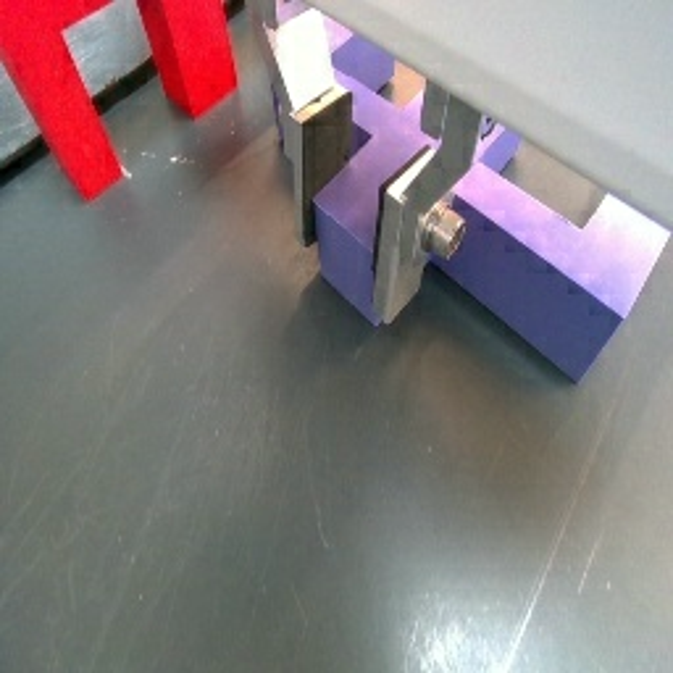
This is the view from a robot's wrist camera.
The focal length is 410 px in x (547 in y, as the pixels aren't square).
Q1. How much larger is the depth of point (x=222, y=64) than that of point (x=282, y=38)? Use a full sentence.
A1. Along the optical axis, point (x=222, y=64) lies beyond point (x=282, y=38) by 0.092 metres.

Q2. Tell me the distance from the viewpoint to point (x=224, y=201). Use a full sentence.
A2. The depth of point (x=224, y=201) is 0.190 metres.

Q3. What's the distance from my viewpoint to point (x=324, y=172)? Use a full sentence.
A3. The z-distance from the camera to point (x=324, y=172) is 0.150 metres.

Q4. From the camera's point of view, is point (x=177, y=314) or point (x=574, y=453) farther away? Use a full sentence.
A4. Out of point (x=574, y=453) and point (x=177, y=314), the one further from the camera is point (x=177, y=314).

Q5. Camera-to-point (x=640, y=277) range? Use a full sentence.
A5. From where the picture was taken, point (x=640, y=277) is about 0.129 metres away.

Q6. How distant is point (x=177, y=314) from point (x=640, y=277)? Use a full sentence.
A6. A string stretched from point (x=640, y=277) to point (x=177, y=314) would measure 0.162 metres.

